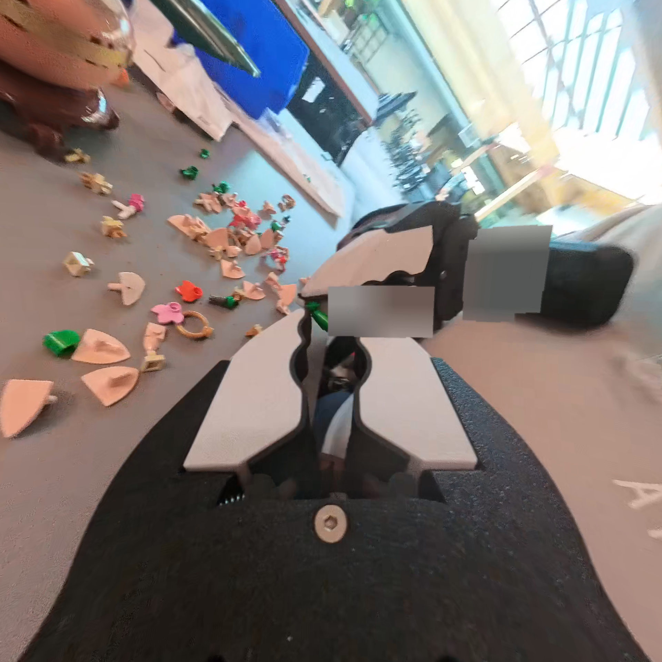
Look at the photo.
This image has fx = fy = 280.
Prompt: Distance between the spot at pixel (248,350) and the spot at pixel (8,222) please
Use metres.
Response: 0.130 m

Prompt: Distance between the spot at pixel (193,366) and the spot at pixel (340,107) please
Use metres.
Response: 2.118 m

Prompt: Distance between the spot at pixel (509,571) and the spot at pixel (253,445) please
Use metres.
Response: 0.054 m

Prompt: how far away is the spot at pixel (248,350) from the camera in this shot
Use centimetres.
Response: 9.9 cm

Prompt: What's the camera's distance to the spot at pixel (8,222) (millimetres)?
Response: 124 mm

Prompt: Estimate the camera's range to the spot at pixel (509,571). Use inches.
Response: 1.7 in

